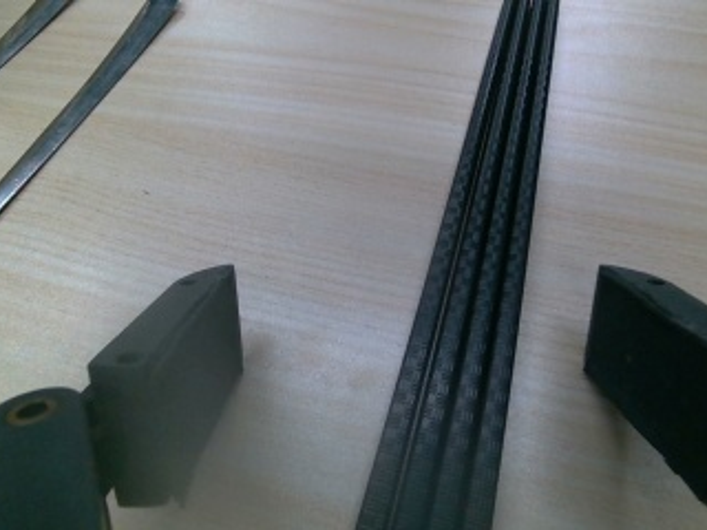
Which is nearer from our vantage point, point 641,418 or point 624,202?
point 641,418

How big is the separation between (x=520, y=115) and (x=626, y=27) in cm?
6.1

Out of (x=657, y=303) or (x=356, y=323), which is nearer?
(x=657, y=303)

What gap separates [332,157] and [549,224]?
61 mm

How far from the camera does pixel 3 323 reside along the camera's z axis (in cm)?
11.4

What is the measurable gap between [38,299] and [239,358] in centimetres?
5.3

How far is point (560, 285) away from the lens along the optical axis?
0.113 metres

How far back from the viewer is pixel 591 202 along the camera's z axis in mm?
124

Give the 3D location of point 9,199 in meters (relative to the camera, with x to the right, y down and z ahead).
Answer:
(-0.093, -0.018, 0.132)

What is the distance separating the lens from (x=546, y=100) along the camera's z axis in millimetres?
143

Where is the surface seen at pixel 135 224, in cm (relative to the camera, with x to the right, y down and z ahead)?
(-5.7, -1.1, 12.7)

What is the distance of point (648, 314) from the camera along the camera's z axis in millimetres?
73

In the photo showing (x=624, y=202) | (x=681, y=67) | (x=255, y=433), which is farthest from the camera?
(x=681, y=67)

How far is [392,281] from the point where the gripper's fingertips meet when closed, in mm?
5

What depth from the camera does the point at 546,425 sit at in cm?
9.8

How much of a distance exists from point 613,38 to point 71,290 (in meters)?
0.179

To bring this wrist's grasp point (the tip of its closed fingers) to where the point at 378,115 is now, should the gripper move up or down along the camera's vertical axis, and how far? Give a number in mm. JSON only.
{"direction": "up", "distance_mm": 50}

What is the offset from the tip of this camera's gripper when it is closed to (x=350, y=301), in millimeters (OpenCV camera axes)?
(-13, 2, 1)

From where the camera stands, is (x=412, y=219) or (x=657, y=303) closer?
(x=657, y=303)

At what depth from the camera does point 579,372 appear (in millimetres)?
103

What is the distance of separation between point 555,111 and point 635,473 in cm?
10.0

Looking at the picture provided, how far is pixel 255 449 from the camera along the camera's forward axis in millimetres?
98

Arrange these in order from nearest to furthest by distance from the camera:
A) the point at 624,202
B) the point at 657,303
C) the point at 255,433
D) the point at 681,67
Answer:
1. the point at 657,303
2. the point at 255,433
3. the point at 624,202
4. the point at 681,67

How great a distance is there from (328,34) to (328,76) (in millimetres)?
21

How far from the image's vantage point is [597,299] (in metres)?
0.086

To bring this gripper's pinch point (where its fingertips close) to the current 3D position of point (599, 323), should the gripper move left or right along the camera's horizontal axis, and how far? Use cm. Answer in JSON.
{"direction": "right", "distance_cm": 3.2}

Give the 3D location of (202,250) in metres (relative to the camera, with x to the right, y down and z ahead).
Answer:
(-0.038, -0.004, 0.122)
